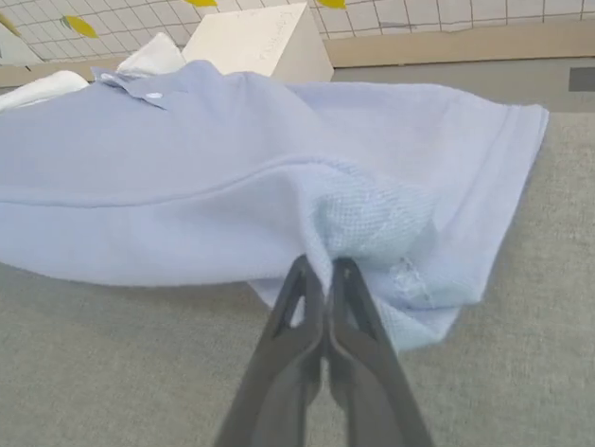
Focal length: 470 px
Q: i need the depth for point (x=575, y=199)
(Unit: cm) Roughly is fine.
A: about 20 centimeters
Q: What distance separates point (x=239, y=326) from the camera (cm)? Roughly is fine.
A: about 22 centimeters
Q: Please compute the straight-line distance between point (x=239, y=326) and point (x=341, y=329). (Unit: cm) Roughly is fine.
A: about 15 centimeters
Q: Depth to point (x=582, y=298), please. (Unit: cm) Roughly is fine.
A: about 18 centimeters
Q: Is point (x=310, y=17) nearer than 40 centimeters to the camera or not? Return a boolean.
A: false
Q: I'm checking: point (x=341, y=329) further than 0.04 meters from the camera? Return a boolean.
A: true
